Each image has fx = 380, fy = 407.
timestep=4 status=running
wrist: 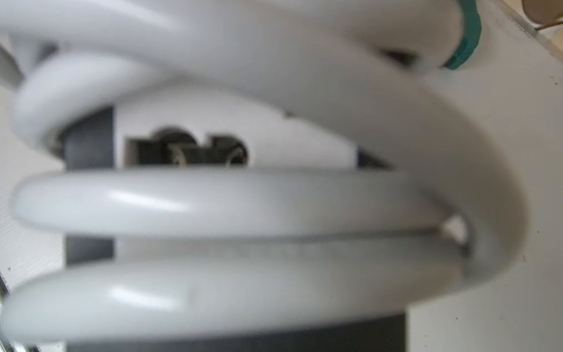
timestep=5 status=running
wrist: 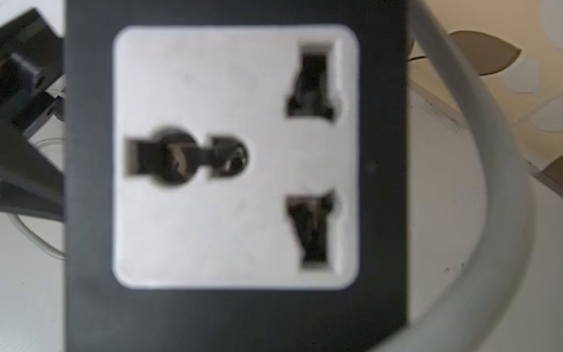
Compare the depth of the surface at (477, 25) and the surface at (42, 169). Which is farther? the surface at (477, 25)
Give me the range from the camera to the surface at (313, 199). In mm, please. roughly 61 millimetres
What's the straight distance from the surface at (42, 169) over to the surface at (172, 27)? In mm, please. roughly 143 millimetres
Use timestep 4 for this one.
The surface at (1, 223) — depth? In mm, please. roughly 389 millimetres
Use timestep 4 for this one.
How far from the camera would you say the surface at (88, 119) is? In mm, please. roughly 55 millimetres
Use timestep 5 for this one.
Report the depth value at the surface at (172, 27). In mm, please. roughly 58 millimetres
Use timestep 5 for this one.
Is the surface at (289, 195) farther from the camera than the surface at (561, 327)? no
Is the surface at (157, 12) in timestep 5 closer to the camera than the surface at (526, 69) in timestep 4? yes
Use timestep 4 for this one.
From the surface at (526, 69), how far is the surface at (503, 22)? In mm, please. roughly 72 millimetres
